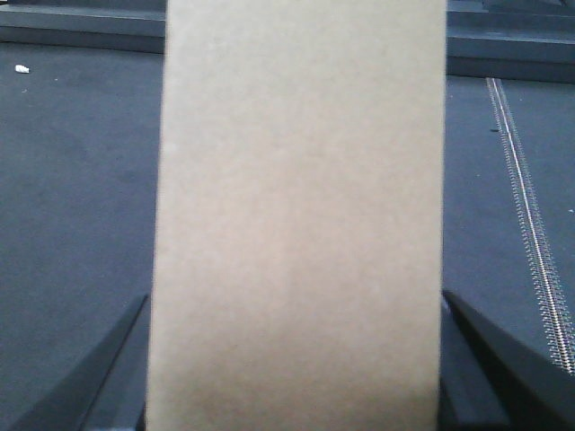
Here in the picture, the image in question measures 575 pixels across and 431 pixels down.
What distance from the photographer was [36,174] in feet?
2.159

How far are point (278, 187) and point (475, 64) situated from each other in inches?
37.59

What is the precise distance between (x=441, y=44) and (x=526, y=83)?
94.3 centimetres

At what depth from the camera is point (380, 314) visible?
80mm

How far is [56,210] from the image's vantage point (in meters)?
0.645

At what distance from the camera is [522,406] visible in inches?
2.65

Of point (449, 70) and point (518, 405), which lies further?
point (449, 70)

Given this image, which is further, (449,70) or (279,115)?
(449,70)

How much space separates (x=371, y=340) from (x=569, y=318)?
19.44 inches

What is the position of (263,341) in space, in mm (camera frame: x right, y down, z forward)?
(-4, 25, 79)

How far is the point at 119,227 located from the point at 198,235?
1.868 ft

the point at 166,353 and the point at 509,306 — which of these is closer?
the point at 166,353

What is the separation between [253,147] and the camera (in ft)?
0.269

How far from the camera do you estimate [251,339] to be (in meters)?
0.079

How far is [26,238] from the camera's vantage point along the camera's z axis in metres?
0.592

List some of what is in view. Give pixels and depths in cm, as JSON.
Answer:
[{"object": "cardboard box", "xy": [296, 206], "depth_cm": 8.1}]

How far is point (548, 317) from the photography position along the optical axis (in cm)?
47.5

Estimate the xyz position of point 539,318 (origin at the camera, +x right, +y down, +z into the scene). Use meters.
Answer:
(0.268, 0.125, 0.476)
